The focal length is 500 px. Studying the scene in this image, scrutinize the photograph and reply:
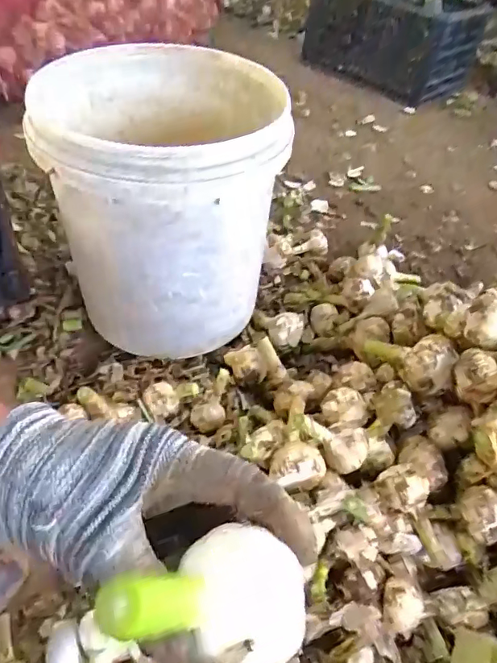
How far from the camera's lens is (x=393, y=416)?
54.9cm

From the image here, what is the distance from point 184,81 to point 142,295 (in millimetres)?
312

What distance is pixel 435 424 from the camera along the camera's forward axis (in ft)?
1.931

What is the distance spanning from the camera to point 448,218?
1.026m

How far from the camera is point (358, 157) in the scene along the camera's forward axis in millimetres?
1158

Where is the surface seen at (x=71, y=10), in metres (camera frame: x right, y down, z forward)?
(-0.386, -0.698, 1.052)

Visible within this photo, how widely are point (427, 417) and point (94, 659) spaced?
16.48 inches

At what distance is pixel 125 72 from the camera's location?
2.115 ft

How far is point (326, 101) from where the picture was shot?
136.7cm

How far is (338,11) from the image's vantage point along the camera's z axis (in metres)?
1.390

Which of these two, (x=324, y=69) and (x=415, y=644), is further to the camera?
(x=324, y=69)

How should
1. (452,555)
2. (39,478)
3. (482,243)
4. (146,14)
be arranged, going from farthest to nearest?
(146,14) → (482,243) → (452,555) → (39,478)

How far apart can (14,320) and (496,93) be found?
153.3cm

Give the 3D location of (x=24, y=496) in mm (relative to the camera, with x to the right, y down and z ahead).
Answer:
(-93, 68, 213)

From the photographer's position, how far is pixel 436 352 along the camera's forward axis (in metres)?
0.566

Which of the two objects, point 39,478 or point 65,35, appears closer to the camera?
point 39,478

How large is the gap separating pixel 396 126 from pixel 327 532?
110.8 centimetres

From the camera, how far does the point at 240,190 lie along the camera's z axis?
0.511 metres

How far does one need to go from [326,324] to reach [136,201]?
0.362 meters

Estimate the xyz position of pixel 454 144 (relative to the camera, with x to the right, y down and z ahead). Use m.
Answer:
(0.517, -0.468, 1.224)

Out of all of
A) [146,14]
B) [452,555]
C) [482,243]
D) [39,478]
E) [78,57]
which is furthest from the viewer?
[146,14]

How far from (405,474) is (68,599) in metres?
0.367

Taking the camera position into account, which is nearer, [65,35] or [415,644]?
[415,644]
